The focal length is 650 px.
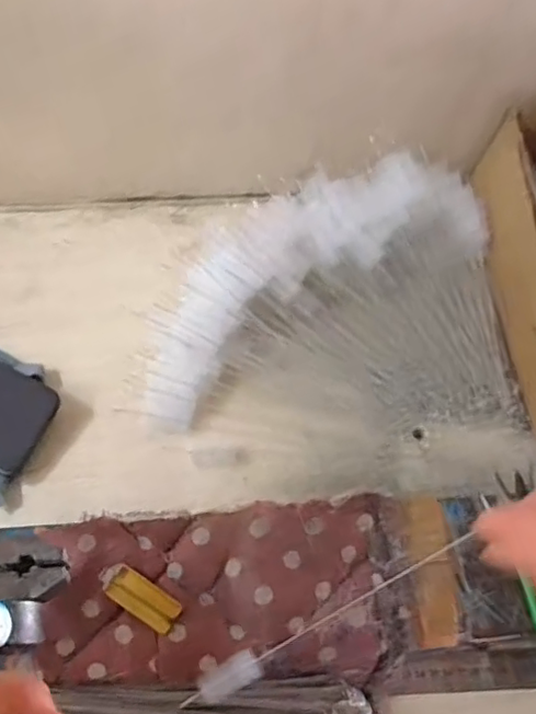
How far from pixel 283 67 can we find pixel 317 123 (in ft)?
0.182

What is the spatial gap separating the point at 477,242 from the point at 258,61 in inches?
9.16

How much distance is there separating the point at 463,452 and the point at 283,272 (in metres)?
0.207

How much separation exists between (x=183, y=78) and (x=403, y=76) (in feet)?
0.573

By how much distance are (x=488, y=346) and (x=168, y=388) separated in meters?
0.264

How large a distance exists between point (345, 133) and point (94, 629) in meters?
0.454

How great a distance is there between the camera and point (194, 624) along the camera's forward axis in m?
0.393

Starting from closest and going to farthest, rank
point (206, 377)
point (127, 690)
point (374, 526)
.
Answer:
point (127, 690), point (374, 526), point (206, 377)

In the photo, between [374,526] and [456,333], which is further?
[456,333]

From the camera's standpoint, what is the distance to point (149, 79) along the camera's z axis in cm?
56.3

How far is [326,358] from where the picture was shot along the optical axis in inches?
21.83

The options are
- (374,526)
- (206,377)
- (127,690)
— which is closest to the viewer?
(127,690)

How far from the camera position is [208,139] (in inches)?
23.93

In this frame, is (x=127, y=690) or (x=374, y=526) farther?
(x=374, y=526)

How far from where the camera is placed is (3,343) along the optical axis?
546 mm

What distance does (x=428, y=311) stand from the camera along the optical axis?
0.580 m

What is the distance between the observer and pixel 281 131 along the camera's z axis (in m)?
0.608

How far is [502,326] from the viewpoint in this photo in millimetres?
610

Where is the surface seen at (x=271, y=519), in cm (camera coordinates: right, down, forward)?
(0.1, 11.0, 42.3)

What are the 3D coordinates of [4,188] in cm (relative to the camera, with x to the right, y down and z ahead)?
(-23.1, -14.0, 57.9)

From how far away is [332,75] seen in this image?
57.6 centimetres

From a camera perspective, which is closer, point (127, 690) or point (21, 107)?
point (127, 690)

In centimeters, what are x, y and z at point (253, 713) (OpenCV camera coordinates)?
(-0.8, 23.0, 38.6)
